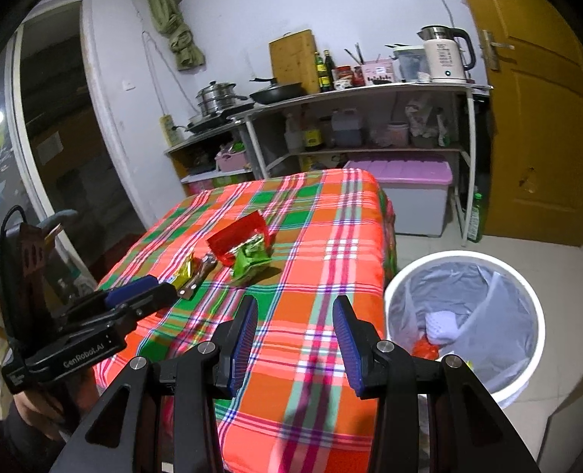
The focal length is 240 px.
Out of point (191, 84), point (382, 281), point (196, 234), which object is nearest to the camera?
point (382, 281)

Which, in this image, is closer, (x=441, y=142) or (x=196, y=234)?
(x=196, y=234)

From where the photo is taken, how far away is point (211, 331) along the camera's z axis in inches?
9.82

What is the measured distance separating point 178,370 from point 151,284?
6.55 inches

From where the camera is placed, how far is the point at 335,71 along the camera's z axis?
1.043 m

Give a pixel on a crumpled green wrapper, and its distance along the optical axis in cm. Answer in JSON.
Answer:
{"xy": [250, 261], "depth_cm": 29.1}

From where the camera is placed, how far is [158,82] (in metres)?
1.193

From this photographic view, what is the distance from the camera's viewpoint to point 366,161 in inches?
45.25

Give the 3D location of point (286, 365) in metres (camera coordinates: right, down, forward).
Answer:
(-0.005, 0.119, 0.193)

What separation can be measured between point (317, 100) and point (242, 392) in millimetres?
1065

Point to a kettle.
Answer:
[445,55]

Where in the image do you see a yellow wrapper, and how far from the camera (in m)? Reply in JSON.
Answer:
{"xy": [184, 273], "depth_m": 0.341}

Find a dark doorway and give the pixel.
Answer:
(58, 140)

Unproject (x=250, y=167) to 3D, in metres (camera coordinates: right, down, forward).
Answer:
(-0.217, -0.365, 1.198)

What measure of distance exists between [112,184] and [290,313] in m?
3.306

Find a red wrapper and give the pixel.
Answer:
(240, 238)

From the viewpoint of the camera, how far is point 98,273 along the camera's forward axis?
1.790 meters

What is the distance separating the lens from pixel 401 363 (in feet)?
0.213

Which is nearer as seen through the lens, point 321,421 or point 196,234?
point 321,421

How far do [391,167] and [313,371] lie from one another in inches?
41.05

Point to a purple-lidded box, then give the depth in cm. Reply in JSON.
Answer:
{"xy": [405, 194], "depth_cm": 94.1}

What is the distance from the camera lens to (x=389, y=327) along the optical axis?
0.827 feet

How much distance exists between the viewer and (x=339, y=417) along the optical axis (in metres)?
0.142
